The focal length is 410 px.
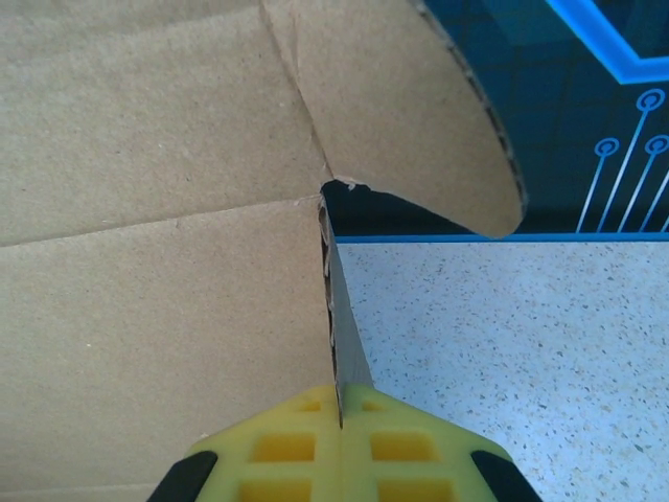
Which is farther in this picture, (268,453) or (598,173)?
(598,173)

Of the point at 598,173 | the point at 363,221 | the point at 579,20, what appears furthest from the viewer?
the point at 363,221

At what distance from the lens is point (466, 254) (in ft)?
1.283

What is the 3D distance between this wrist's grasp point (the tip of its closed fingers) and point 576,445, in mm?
250

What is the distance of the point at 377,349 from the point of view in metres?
0.338

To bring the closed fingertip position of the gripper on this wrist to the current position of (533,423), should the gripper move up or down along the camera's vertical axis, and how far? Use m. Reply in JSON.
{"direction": "down", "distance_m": 0.081}

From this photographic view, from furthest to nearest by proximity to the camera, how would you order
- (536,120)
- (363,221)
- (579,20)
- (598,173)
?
(363,221) > (598,173) > (536,120) > (579,20)

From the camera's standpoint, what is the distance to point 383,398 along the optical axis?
0.082m

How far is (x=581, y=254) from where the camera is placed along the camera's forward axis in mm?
369

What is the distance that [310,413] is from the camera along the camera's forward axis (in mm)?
77

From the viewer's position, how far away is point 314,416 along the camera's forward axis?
0.075 meters

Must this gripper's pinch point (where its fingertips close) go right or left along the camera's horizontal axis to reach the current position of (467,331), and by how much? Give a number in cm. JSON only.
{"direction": "right", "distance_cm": 10.7}

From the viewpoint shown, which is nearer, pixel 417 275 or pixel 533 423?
pixel 533 423

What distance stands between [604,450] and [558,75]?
261 millimetres

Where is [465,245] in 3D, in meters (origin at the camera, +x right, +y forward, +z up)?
(0.127, 0.400, 0.010)

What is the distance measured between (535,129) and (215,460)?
35.2 centimetres

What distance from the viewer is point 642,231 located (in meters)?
0.386

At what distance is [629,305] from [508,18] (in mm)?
240

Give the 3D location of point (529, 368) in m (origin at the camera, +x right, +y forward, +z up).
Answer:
(0.145, 0.306, -0.085)

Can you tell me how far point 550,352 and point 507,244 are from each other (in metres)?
0.118

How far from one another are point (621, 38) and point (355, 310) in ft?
0.920

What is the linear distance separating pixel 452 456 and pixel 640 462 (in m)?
0.278

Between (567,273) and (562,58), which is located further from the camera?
(567,273)

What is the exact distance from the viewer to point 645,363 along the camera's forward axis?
0.965 ft

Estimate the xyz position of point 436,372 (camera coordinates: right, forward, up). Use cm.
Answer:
(7.8, 31.6, -9.1)

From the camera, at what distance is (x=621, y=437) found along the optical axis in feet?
0.869

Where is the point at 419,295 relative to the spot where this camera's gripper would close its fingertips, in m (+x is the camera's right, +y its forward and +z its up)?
(0.074, 0.275, -0.001)
